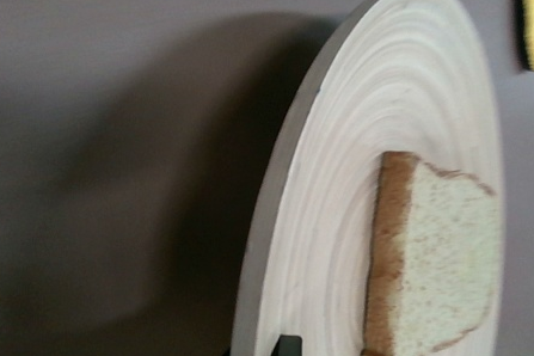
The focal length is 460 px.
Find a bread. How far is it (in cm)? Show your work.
Position in the image: (437, 228)
Edges: (427, 354), (444, 171)
Size in the image = sqrt((444 - 427)**2 + (354 - 171)**2) = 184 px
Physical size ~ 10.3 cm
Depth = focal length * physical size / size in the image = 460 * 10.3 / 184 = 25.8 cm
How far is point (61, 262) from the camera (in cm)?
14.9
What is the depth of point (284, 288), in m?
0.162
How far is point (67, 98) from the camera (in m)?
0.146
